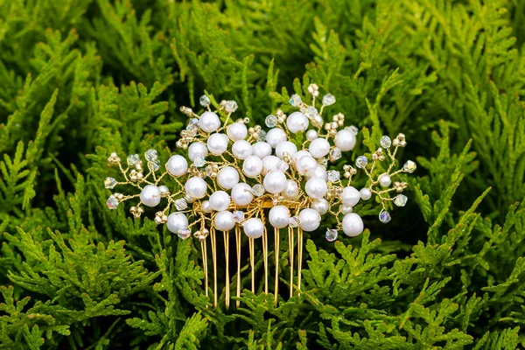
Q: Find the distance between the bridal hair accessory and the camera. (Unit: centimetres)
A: 30.6 cm
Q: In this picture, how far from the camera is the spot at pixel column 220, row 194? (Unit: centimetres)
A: 29.9 cm
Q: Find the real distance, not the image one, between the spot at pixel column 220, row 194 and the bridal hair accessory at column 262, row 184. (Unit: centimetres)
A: 1.7 cm
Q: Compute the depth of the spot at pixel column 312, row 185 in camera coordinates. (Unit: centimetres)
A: 29.7 cm
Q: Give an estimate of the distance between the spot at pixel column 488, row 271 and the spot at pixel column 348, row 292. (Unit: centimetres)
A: 6.3 cm
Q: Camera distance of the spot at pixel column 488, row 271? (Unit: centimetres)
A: 32.0 cm
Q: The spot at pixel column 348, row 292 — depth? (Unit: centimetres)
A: 29.4 cm
